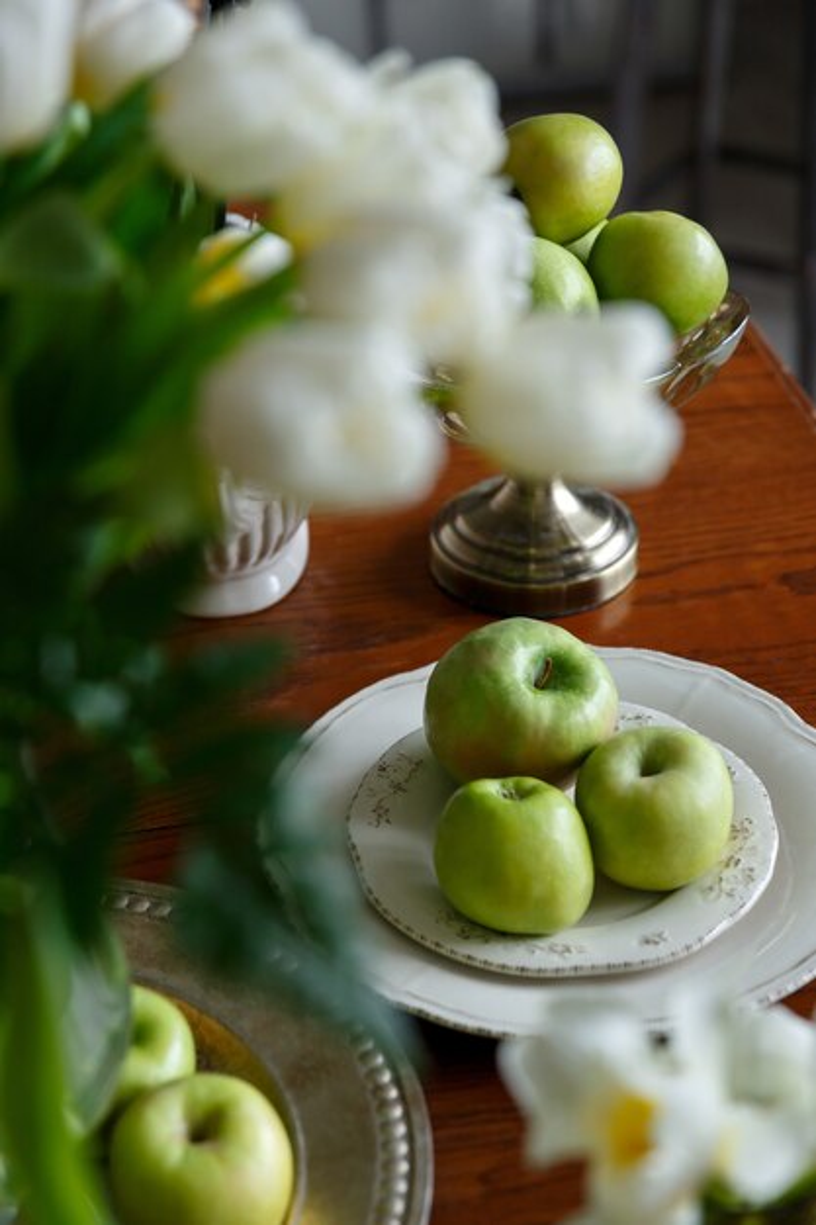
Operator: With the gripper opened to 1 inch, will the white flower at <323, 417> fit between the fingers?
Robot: no
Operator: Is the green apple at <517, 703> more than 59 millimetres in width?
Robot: yes
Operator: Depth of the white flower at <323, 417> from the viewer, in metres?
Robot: about 0.677 metres
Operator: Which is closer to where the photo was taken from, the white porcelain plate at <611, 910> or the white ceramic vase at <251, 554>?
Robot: the white porcelain plate
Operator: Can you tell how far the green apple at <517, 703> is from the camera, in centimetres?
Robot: about 107.8 centimetres
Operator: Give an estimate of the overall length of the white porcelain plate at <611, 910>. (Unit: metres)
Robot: about 0.159 metres
